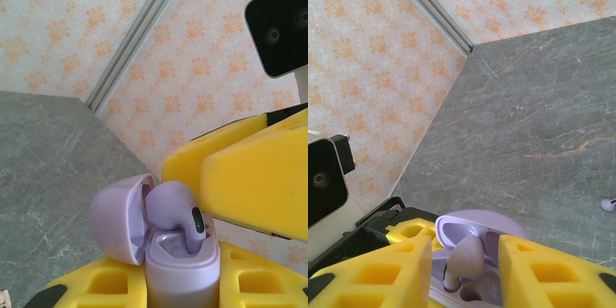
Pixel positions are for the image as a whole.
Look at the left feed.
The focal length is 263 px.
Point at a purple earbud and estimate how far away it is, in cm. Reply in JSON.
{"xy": [173, 207], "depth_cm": 7.8}
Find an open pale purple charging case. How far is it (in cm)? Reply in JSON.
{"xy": [182, 270], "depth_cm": 6.2}
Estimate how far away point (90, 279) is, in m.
0.066
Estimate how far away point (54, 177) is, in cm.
45.7
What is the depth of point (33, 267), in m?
0.321
